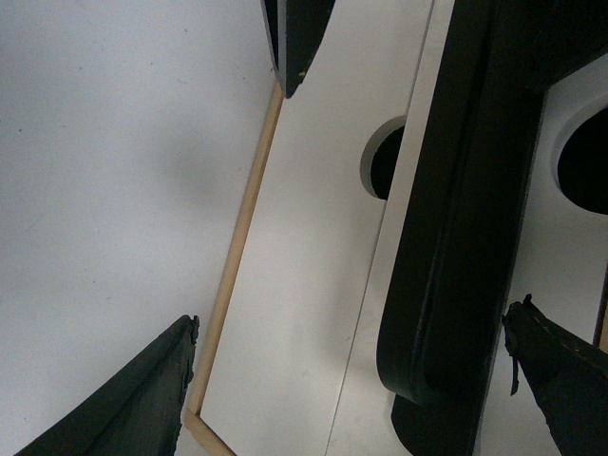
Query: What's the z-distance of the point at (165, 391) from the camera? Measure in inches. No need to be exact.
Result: Estimated at 3 inches.
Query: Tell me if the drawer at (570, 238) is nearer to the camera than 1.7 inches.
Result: no
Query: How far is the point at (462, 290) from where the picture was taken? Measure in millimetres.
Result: Depth: 111 millimetres.
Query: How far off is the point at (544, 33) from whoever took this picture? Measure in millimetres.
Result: Roughly 108 millimetres.
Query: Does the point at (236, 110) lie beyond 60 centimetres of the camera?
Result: no
